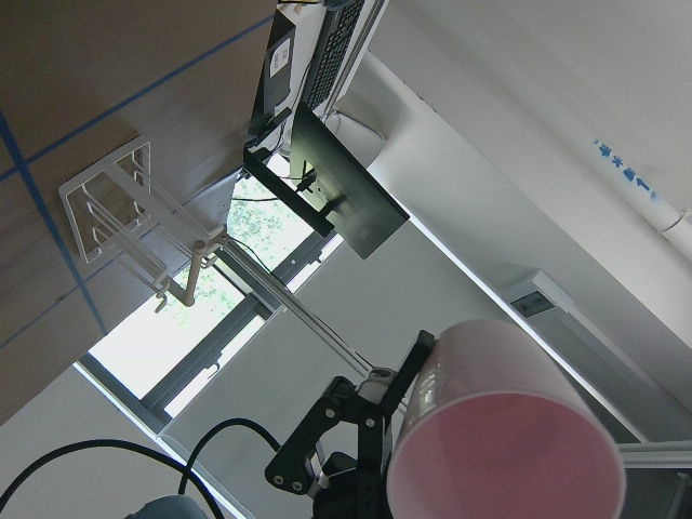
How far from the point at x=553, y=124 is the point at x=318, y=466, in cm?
236.8cm
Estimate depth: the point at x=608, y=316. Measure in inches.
96.4in
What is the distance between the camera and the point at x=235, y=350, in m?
2.669m
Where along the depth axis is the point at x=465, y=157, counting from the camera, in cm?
233.9cm
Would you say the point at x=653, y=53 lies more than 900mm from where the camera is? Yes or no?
yes
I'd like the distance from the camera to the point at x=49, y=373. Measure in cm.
109.3cm
